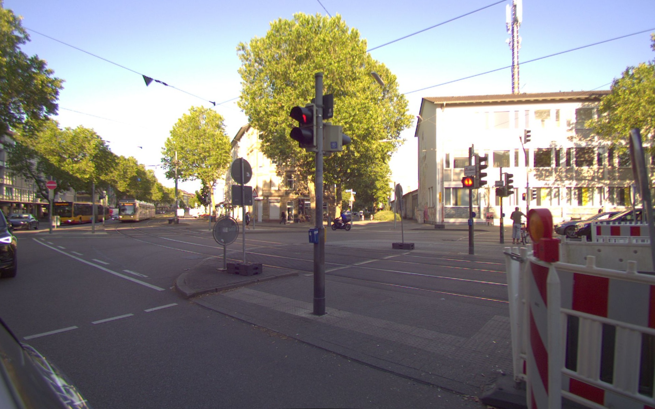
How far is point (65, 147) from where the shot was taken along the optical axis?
2298 inches

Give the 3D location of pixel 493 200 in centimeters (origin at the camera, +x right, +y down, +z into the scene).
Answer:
(1719, -26, 3415)

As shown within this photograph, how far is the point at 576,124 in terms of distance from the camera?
34.5m

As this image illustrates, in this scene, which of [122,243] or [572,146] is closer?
[122,243]

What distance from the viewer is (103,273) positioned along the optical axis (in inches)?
320

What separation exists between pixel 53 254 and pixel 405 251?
12.8 meters

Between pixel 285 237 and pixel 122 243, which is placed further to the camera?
pixel 285 237

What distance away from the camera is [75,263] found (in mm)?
9839

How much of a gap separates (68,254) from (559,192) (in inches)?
1516

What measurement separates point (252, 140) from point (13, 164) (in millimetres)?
38583

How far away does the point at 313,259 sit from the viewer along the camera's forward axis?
1095 centimetres

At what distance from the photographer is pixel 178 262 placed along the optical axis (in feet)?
33.6

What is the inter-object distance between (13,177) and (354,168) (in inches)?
2101

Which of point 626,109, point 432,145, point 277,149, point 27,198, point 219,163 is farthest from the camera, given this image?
point 27,198

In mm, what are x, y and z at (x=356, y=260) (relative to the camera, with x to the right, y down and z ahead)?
(1058, 1728, 10605)

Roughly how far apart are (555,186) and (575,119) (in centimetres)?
654

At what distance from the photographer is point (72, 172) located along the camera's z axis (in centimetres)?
5563

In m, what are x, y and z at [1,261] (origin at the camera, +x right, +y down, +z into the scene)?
(-7.02, 1.25, 7.44)

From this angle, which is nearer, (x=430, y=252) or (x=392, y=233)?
(x=430, y=252)

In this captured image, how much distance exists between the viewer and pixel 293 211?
160ft

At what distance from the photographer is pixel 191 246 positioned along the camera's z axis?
1570cm

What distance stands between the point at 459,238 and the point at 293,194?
31508mm

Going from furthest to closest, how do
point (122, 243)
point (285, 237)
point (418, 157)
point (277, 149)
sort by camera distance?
point (418, 157)
point (277, 149)
point (285, 237)
point (122, 243)
